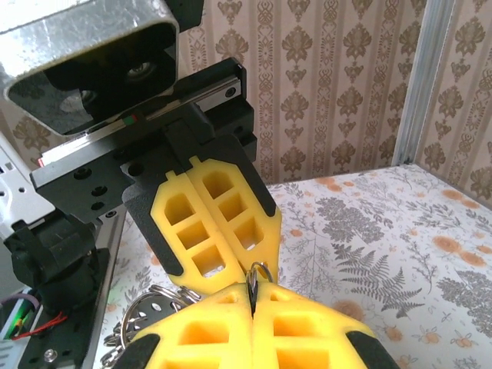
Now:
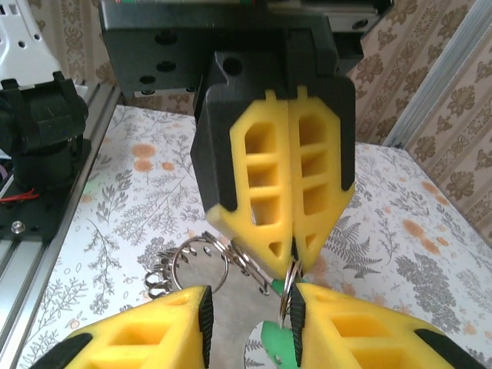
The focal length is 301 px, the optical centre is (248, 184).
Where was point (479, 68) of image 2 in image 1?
[453, 69]
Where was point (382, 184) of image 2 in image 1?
[400, 207]
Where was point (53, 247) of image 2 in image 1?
[85, 366]
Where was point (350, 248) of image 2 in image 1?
[383, 286]
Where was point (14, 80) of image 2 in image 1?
[22, 220]
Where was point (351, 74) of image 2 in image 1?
[334, 112]
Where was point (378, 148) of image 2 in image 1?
[386, 171]
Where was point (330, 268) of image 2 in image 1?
[367, 314]
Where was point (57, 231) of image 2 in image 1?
[87, 349]
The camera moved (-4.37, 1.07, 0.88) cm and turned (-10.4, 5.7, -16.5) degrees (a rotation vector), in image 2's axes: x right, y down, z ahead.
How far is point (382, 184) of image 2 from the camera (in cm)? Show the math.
In image 1: (400, 207)
Lens distortion: small
With the camera's turn undone = (400, 207) rotated by (10.4, -5.7, 16.5) degrees = (359, 189)
Parallax in x = 359 - 382 = -23 px
Pixels from centre = 359 - 248 = 111 px
Depth = (focal length × move right - pixels from centre × move ahead) / parallax = (301 × (-4.37) - 111 × 0.88) / (-23) = (-1315.37 - 97.68) / (-23) = -1413.05 / (-23) = 61.4 cm
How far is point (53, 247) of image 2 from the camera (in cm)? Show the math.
In image 1: (85, 366)
Lens distortion: small
With the camera's turn undone = (85, 366) rotated by (10.4, -5.7, 16.5) degrees = (20, 253)
Parallax in x = 20 - 53 = -33 px
Pixels from centre = 20 - 248 = -228 px
Depth = (focal length × move right - pixels from centre × move ahead) / parallax = (301 × (-4.37) - (-228) × 0.88) / (-33) = (-1315.37 - (-200.64)) / (-33) = -1114.73 / (-33) = 33.8 cm
